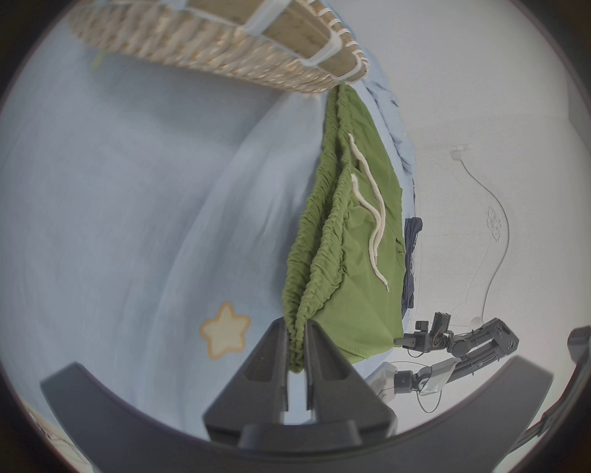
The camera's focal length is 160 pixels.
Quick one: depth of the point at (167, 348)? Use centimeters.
6.1 centimeters
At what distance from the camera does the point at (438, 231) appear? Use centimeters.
80.9 centimeters
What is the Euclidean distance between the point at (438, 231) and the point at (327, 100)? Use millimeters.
1091 millimeters
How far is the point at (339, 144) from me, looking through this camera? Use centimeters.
16.5 centimeters
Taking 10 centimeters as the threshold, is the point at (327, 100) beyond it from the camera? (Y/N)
Y
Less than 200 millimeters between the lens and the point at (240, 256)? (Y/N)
Y
